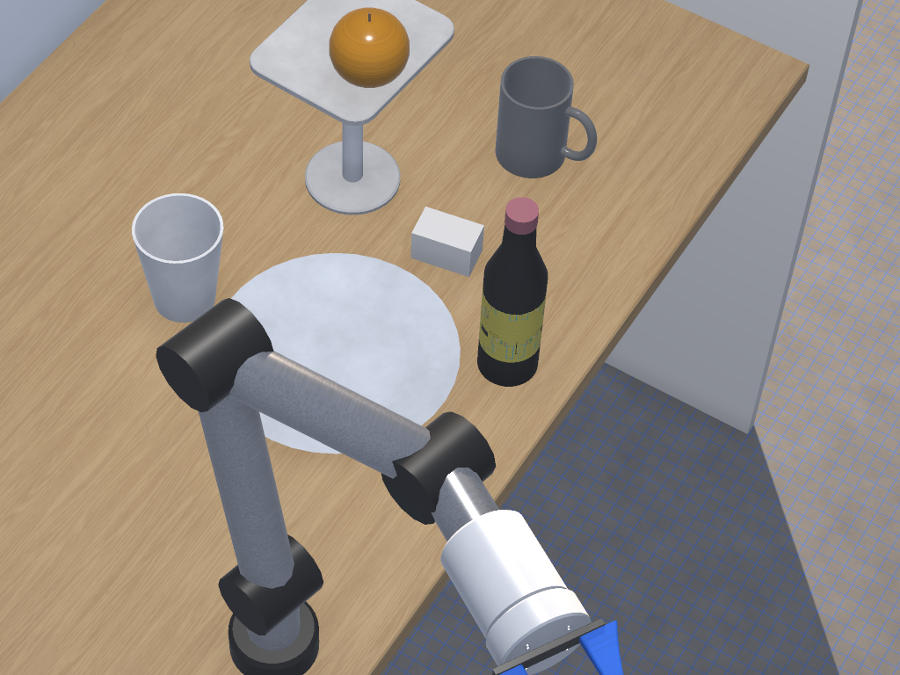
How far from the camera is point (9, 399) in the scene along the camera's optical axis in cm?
210.8

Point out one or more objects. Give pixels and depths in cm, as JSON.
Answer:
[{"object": "cup", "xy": [179, 240], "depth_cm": 216.9}, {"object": "plate", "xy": [357, 333], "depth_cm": 216.5}]

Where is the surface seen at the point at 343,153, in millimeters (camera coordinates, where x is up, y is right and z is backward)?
(189, -110, -2251)

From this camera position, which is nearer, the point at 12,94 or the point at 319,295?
the point at 319,295

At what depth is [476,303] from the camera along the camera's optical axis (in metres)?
2.198

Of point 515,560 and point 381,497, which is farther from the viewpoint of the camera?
point 381,497

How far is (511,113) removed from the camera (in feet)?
7.337

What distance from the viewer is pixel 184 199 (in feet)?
6.985

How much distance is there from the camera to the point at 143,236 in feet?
6.987

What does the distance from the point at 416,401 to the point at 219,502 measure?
21.4 centimetres

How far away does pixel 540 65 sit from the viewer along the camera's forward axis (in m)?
2.268

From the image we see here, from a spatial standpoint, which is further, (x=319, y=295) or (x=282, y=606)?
(x=319, y=295)

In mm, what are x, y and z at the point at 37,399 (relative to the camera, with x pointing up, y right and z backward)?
(-60, -397, -2109)

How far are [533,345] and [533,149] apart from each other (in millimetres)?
262

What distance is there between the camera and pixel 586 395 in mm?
3154

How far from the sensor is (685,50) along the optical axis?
2.422 metres

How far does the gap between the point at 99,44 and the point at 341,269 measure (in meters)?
0.419

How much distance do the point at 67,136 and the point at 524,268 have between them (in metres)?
0.580
